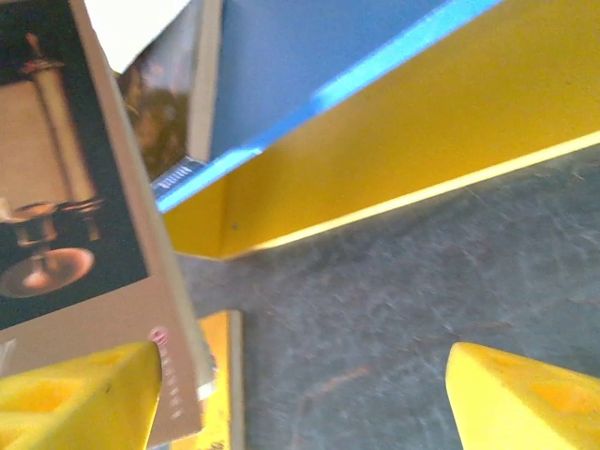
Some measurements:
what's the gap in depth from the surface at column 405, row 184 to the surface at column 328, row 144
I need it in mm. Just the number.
73
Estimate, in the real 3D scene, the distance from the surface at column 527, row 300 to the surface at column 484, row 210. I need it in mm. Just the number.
61
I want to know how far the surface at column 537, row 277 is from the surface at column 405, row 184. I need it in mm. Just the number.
108
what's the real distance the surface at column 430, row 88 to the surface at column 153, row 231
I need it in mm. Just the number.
224
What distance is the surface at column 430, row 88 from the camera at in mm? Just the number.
276
